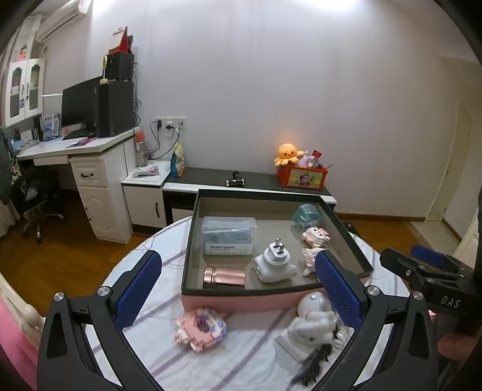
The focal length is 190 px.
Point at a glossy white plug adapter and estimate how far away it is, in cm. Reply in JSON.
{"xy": [276, 265], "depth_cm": 24.1}
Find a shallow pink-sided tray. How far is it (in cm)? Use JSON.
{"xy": [241, 301], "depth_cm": 19.7}
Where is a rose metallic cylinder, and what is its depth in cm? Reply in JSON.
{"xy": [224, 277], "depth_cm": 21.5}
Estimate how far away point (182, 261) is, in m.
0.283
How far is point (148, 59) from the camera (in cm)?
97.2
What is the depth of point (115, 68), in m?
0.768
